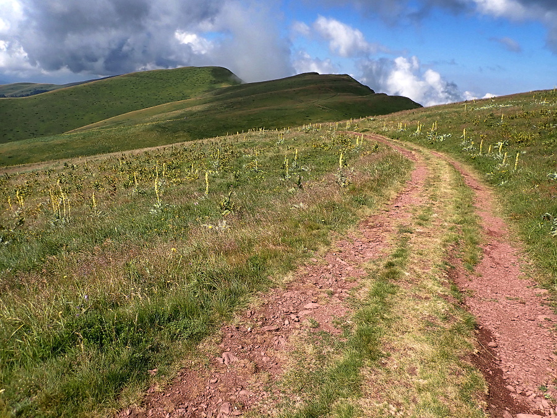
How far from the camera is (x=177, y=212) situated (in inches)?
469

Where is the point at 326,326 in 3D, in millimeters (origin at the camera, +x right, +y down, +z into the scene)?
(842, 2054, 5023)

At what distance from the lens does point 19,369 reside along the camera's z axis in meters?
3.77

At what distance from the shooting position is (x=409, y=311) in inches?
207

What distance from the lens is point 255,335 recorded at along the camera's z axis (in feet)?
15.9

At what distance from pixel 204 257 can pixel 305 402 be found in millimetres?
4301

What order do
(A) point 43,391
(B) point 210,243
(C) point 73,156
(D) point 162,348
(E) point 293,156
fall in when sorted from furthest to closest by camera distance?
(C) point 73,156 > (E) point 293,156 > (B) point 210,243 > (D) point 162,348 > (A) point 43,391

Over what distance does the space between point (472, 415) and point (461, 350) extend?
1.08 metres

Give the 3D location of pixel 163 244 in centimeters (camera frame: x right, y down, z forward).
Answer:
(-333, 102, 824)

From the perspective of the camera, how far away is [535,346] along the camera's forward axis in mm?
4566

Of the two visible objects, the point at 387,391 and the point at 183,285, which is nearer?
the point at 387,391

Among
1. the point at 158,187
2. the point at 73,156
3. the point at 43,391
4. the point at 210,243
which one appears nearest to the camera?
the point at 43,391

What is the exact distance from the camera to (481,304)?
220 inches

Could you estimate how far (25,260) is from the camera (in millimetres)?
8398

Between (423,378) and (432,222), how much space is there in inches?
249

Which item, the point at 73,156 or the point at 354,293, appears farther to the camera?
the point at 73,156

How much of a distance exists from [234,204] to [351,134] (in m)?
26.0

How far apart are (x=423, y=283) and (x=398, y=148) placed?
66.2 ft

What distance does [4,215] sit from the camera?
52.2 ft

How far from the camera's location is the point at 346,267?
6836mm

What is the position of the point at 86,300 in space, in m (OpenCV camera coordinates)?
(-3.40, 1.62, 5.07)

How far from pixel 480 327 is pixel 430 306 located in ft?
2.64
